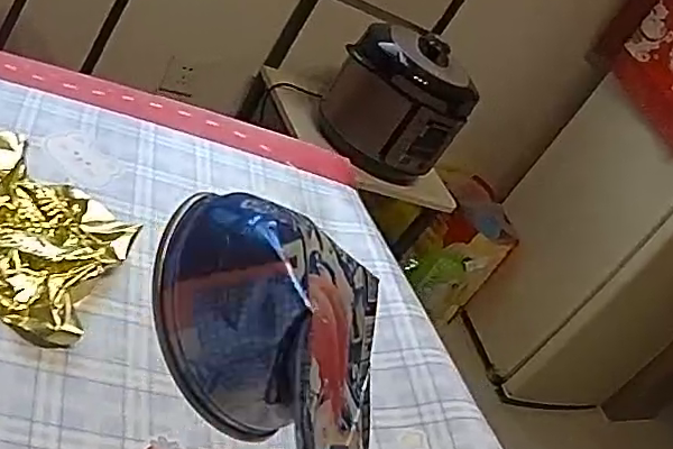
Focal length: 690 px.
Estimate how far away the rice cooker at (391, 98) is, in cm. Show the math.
Real size ≈ 25.5 cm
Endpoints: (342, 65), (452, 138)
Size in the image = √((452 − 342)² + (138 − 65)²) = 132 px
Distance = focal length × real size ÷ size in the image = 690 × 25.5 ÷ 132 = 133.3 cm
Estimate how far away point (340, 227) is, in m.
0.602
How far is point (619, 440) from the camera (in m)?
1.995
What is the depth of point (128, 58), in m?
1.412
